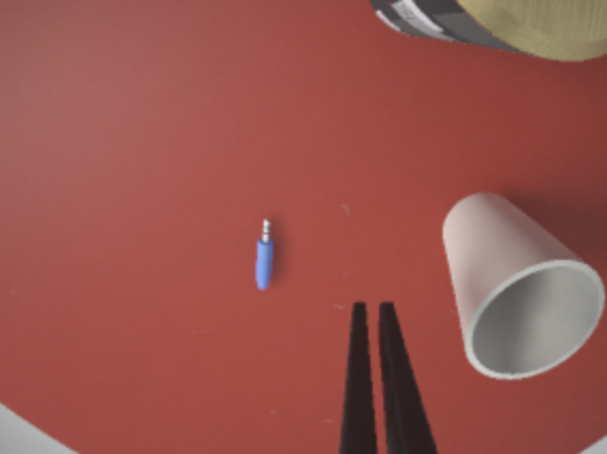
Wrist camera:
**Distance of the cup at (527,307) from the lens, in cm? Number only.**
18.3

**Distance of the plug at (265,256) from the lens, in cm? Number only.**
22.8

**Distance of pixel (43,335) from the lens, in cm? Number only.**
29.5

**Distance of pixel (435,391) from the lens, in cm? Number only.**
28.8

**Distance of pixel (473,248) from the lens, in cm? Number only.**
16.8

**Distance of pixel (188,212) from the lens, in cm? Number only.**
22.8

